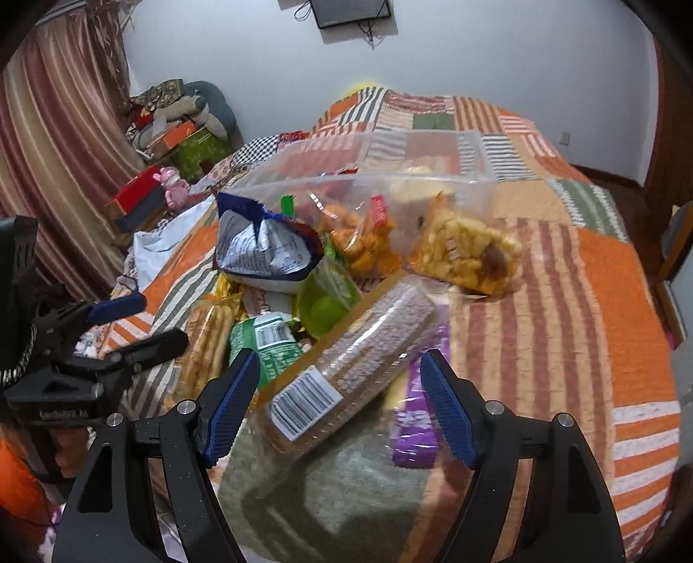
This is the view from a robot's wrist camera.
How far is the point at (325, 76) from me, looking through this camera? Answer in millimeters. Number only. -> 1196
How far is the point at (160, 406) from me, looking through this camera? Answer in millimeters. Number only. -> 166
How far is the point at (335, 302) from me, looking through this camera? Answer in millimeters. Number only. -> 158
